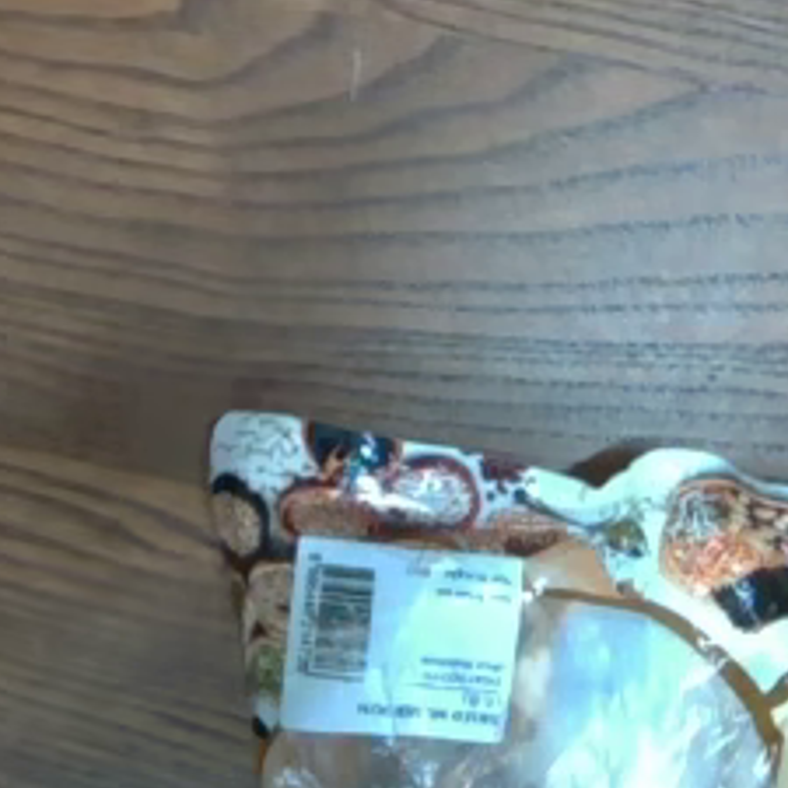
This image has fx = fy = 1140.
- Suppose the image is cut down the middle and the two halves trade places. Would the packet at pixel (548, 649) then sit in the right-hand half?
- No
- Suppose the packet at pixel (548, 649) gets flicked horizontally so it leaves the picture as soon as possible. Does it go right or left?
- Right
